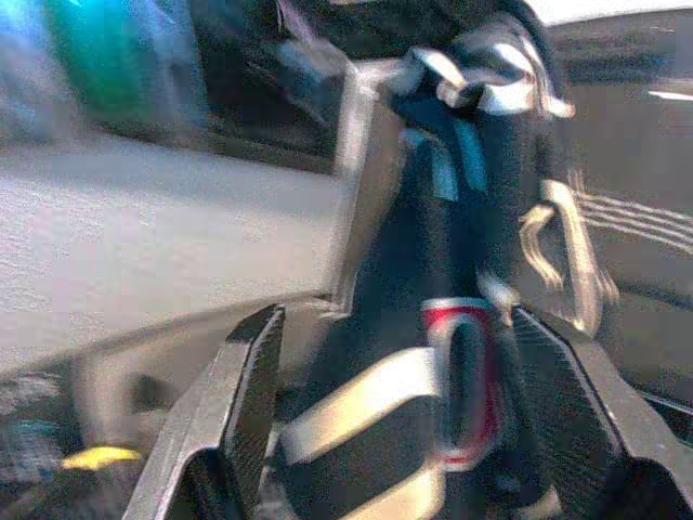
(1) Which one is deeper in the image, the point at 170,479 or the point at 559,400? Return JSON.
Solution: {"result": "point at 559,400"}
(2) Which one is deeper in the image, the point at 5,108 or the point at 589,349? Return JSON.
Solution: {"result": "point at 5,108"}
(3) Which one is deeper in the image, the point at 198,285 or the point at 101,446? Return JSON.
Solution: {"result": "point at 198,285"}
(4) What's the depth of the point at 220,206 in this frame in centimeters? Return JSON.
Solution: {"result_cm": 53.3}
(5) What's the as-the-crow-flies distance from the point at 5,108 to the point at 170,479 in centimeters? Return JSON.
Solution: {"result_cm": 42.1}
